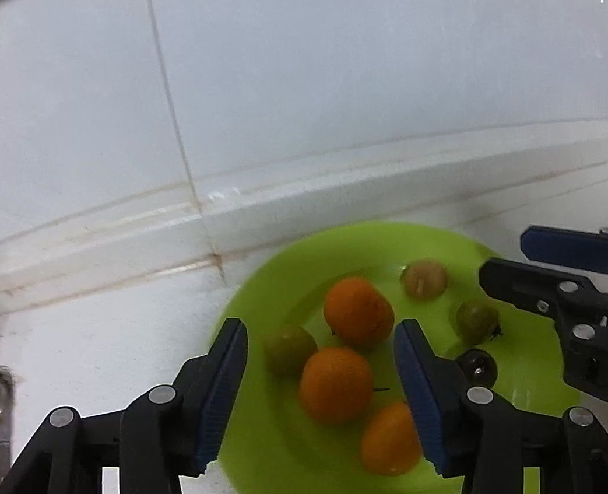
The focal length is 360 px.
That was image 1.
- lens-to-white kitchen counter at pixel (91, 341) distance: 219mm
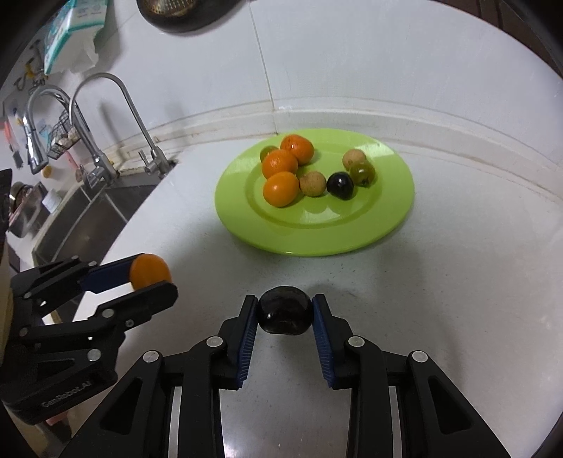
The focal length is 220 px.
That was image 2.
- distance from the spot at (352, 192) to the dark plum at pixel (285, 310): 144mm
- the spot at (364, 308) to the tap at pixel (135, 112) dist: 440mm
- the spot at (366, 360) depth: 64mm
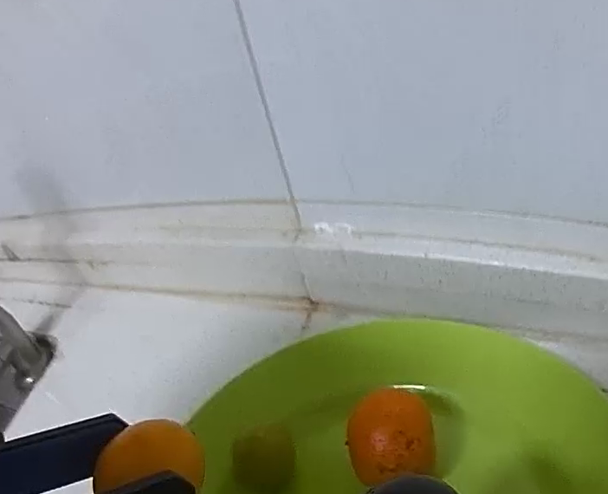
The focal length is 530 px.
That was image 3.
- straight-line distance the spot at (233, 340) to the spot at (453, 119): 175mm
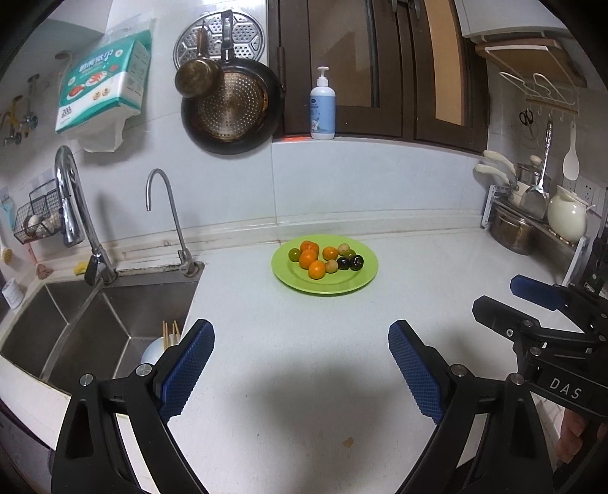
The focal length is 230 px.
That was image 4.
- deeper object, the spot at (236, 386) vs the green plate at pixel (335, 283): the green plate at pixel (335, 283)
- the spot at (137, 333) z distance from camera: 551mm
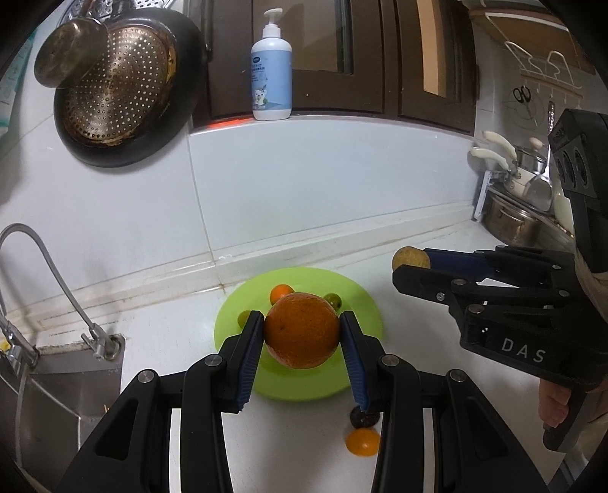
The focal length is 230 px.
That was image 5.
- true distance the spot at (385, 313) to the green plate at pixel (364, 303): 39mm
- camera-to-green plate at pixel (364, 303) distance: 317mm
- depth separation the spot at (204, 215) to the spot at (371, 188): 85mm
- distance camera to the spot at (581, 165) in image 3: 205mm
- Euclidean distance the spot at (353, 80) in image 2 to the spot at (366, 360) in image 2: 330mm
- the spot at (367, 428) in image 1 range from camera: 152mm
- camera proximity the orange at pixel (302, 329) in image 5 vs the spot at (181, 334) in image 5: the orange at pixel (302, 329) in image 5
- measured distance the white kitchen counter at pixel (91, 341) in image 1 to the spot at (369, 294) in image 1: 194mm
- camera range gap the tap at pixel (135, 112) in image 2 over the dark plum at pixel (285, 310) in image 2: 160mm
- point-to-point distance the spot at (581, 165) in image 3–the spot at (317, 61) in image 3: 122mm
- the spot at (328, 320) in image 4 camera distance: 363mm
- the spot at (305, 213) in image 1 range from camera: 262mm
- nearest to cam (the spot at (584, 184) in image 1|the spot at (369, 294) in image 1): the spot at (369, 294) in image 1
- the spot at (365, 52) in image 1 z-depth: 200mm
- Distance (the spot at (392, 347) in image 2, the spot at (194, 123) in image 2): 473mm
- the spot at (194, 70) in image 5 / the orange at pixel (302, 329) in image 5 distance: 295mm
